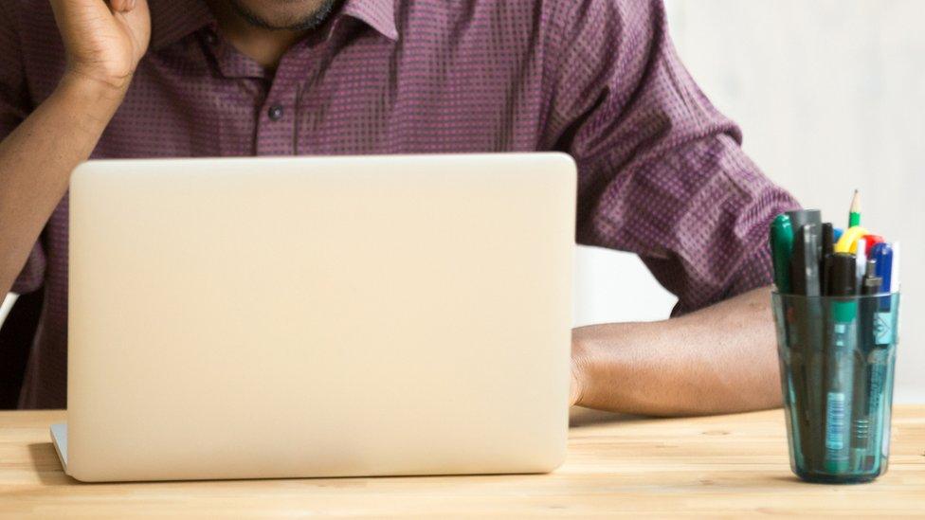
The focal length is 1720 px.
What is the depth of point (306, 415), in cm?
109.9
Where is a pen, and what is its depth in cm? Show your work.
Pixel: (840, 361)
Opposite edges: (836, 473), (843, 253)
Apparent span = √((843 - 836)² + (473 - 253)²) = 220 px
True span ≈ 14.2 cm
Distance = focal length · true span / apparent span = 1720 · 14.2 / 220 = 111.0 cm
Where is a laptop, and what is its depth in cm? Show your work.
Pixel: (320, 316)
Opposite edges: (70, 331), (571, 301)
Apparent span = √((571 - 70)² + (331 - 301)²) = 502 px
True span ≈ 31.6 cm
Distance = focal length · true span / apparent span = 1720 · 31.6 / 502 = 108.3 cm
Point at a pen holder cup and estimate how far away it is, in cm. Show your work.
Pixel: (837, 382)
Opposite edges: (835, 296), (841, 482)
Apparent span = √((841 - 835)² + (482 - 296)²) = 186 px
True span ≈ 12.0 cm
Distance = focal length · true span / apparent span = 1720 · 12.0 / 186 = 111.0 cm
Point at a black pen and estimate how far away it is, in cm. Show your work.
Pixel: (864, 369)
Opposite edges: (857, 470), (870, 260)
Apparent span = √((870 - 857)² + (470 - 260)²) = 210 px
True span ≈ 13.6 cm
Distance = focal length · true span / apparent span = 1720 · 13.6 / 210 = 111.4 cm
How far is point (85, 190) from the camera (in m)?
1.066
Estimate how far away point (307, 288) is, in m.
1.079
